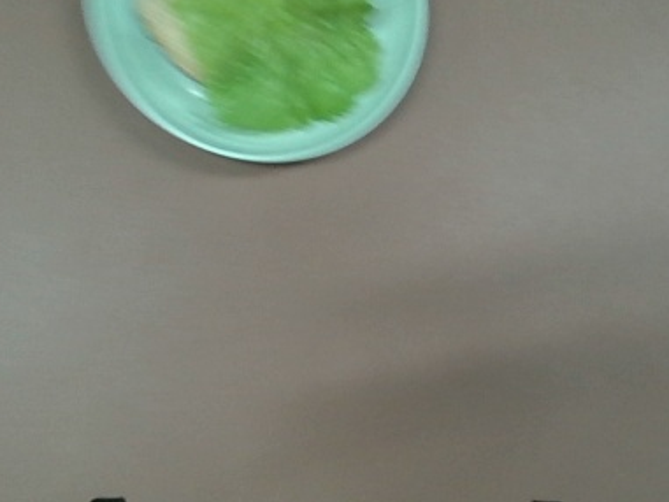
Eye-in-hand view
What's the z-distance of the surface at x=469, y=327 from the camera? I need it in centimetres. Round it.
Somewhere near 45 cm.
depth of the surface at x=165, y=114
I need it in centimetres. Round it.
41 cm.
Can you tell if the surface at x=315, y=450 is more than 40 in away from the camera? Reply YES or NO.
NO
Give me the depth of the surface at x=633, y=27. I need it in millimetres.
That's 473 mm.
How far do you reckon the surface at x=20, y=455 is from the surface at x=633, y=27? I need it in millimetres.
Looks like 489 mm.
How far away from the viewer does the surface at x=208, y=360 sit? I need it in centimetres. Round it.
I'd say 42 cm.
